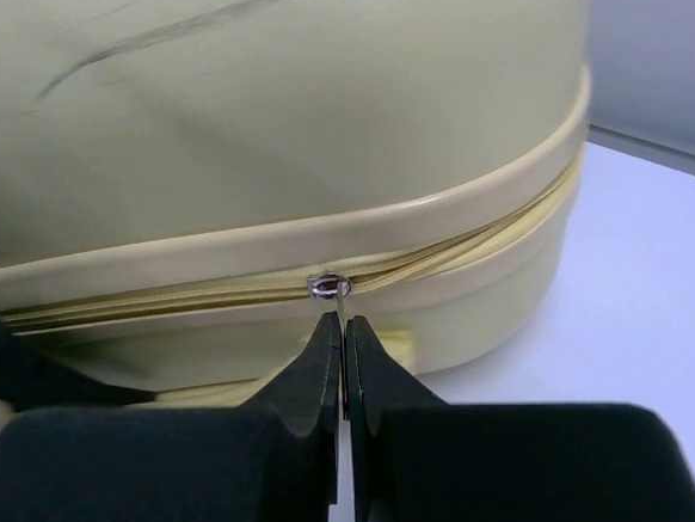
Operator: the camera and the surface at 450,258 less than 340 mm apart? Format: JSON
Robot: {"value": true}
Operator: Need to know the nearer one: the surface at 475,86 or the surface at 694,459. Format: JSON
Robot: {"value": "surface at 475,86"}
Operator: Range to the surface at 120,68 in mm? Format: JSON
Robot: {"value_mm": 119}
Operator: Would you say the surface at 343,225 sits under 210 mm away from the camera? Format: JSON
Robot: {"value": true}
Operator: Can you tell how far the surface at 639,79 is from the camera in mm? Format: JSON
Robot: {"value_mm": 366}
